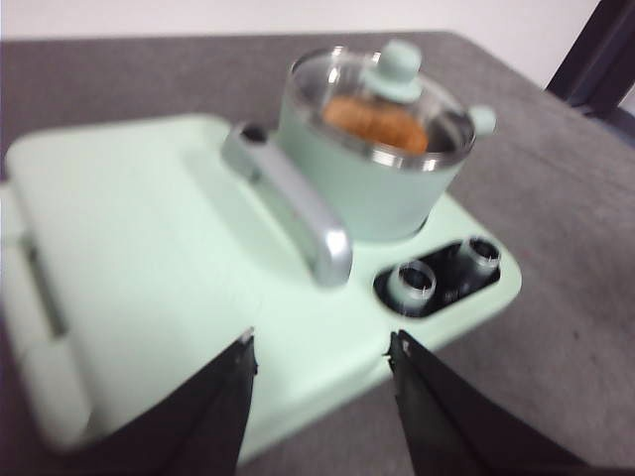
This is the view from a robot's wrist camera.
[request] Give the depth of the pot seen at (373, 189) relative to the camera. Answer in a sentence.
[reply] It's roughly 32.9cm from the lens.
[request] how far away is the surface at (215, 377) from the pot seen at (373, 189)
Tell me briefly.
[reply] Roughly 25.0cm in a straight line.
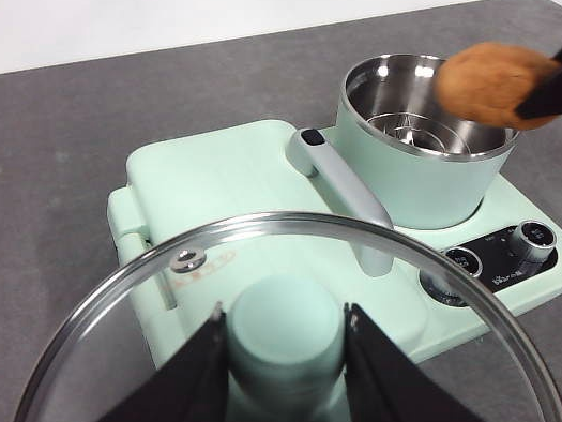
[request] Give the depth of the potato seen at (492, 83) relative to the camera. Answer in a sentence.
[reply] It's roughly 31.2cm from the lens.
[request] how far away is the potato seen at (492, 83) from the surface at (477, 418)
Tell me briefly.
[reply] Roughly 28.5cm in a straight line.
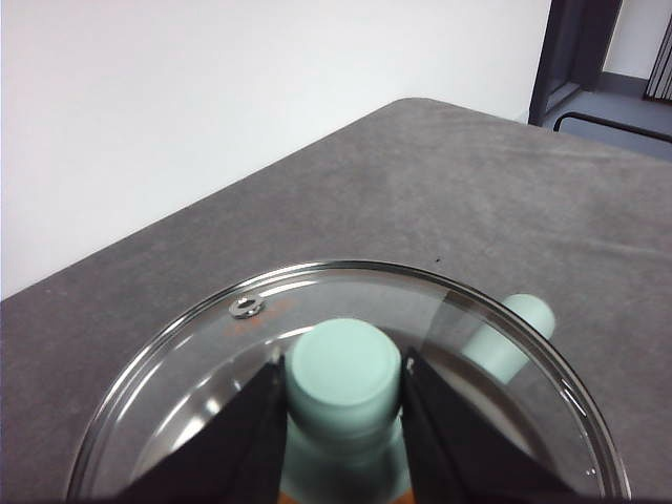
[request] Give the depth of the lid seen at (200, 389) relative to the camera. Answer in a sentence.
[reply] It's roughly 17.9cm from the lens.
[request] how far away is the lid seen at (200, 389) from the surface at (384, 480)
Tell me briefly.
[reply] Roughly 8.9cm in a straight line.
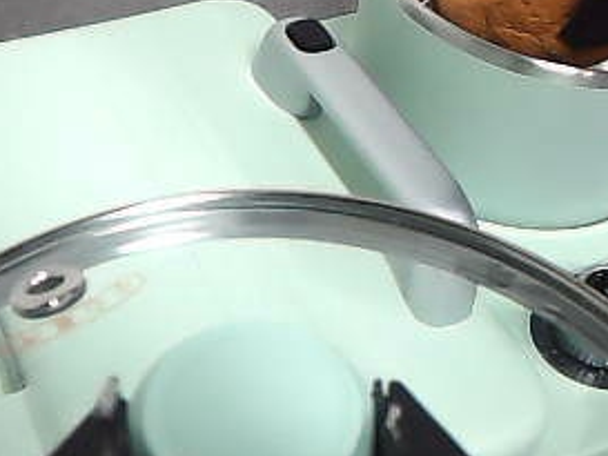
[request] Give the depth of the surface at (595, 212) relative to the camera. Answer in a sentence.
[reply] It's roughly 43.5cm from the lens.
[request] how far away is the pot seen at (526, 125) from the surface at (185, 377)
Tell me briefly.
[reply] Roughly 30.1cm in a straight line.
